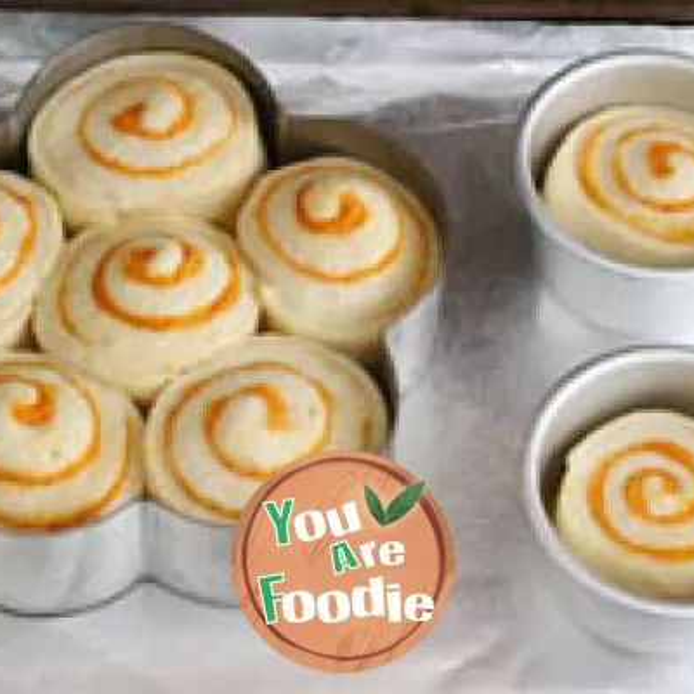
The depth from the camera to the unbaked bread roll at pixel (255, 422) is 82.7 centimeters.
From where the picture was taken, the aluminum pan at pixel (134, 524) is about 82.4 centimeters away.
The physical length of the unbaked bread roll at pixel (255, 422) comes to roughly 7.6 centimeters.
